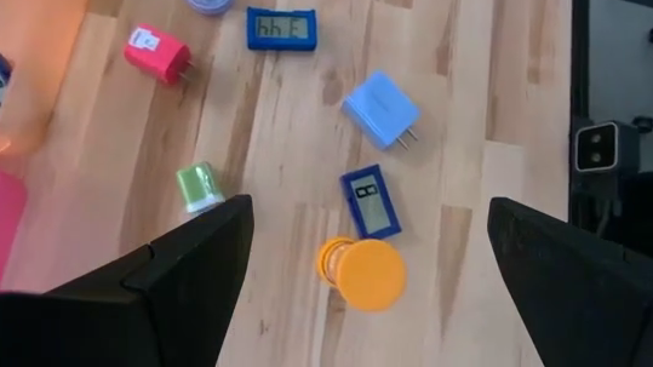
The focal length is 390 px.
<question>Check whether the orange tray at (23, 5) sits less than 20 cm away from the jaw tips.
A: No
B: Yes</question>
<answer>A: No</answer>
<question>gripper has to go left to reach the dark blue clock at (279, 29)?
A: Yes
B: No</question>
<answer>A: Yes</answer>
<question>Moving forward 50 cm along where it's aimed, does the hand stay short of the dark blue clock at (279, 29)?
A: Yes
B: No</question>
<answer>B: No</answer>
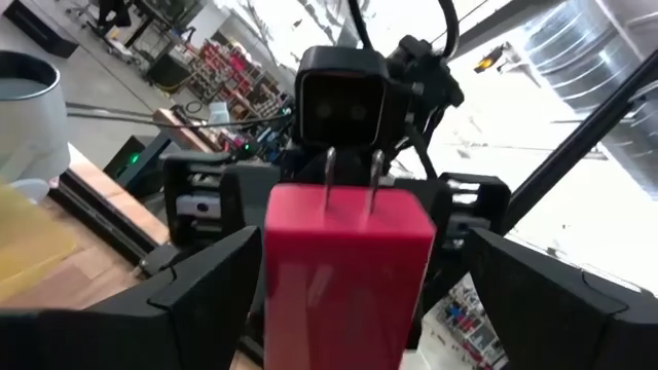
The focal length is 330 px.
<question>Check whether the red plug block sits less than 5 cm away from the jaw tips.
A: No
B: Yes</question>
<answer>B: Yes</answer>
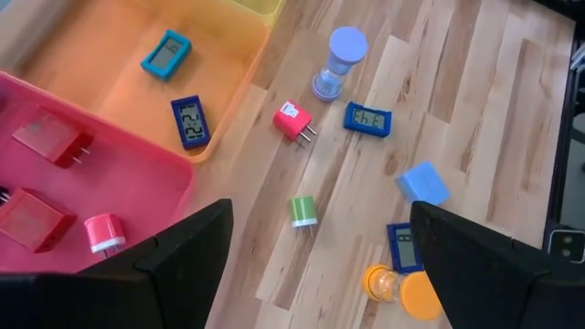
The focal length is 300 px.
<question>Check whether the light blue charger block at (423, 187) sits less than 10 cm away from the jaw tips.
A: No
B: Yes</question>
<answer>A: No</answer>
